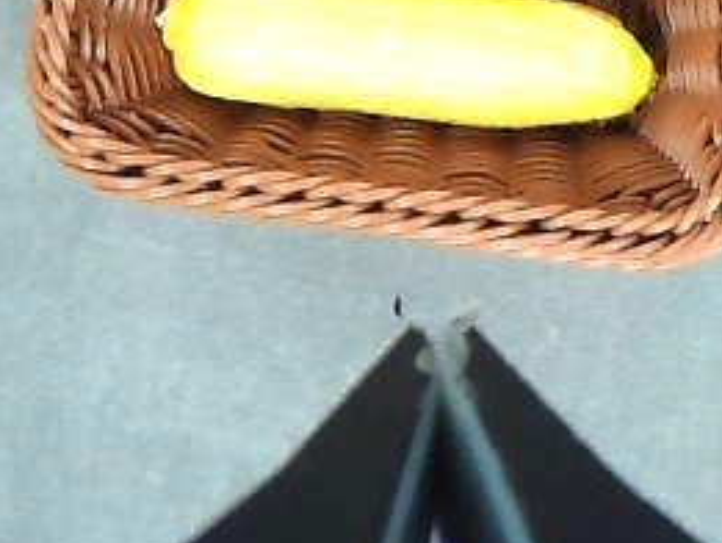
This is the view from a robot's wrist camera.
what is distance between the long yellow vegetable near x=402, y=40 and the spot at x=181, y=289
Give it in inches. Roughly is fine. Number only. 4
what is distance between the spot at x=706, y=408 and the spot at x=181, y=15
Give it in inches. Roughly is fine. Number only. 7
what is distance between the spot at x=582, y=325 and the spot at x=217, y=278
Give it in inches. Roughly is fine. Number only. 4
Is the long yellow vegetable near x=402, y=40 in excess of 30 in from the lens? No
